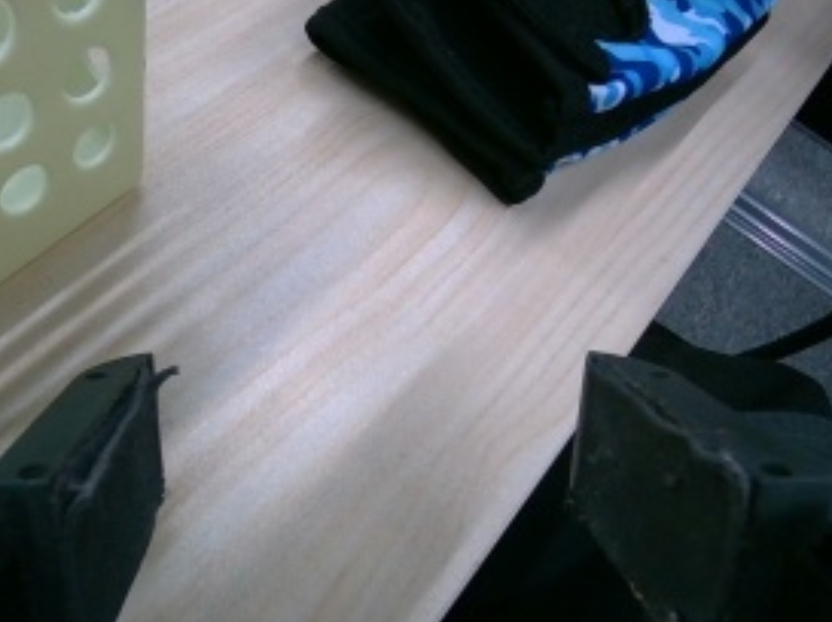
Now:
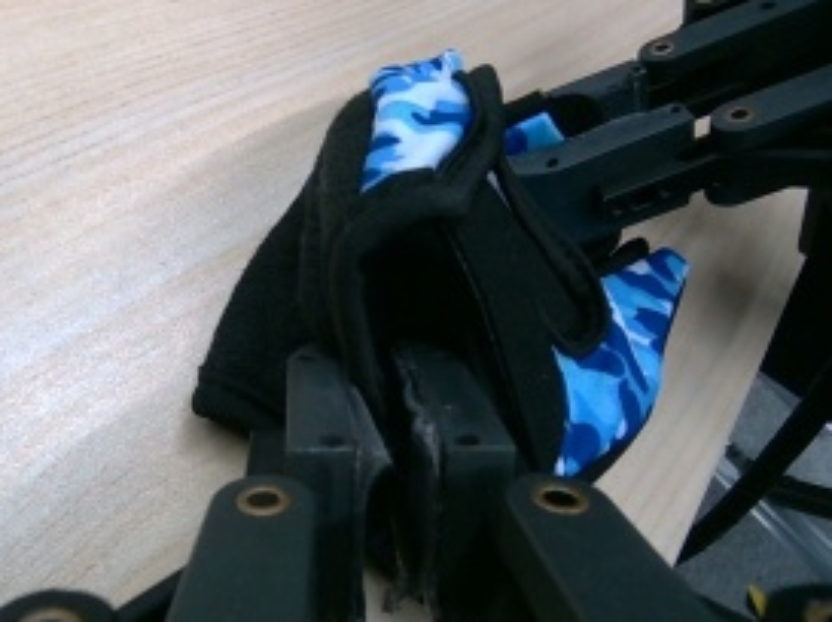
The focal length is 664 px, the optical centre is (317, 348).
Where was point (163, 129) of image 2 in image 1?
out of view
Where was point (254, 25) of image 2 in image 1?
out of view
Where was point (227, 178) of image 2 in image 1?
out of view
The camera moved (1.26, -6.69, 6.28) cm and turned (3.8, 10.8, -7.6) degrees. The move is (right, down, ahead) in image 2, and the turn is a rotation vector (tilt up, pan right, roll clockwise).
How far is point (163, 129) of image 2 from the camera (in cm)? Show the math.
Same point in image 1: out of view, so can't triangulate
Depth by eye ≈ 13.9 cm
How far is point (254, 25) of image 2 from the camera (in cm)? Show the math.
Same point in image 1: out of view, so can't triangulate
Depth by eye ≈ 16.8 cm
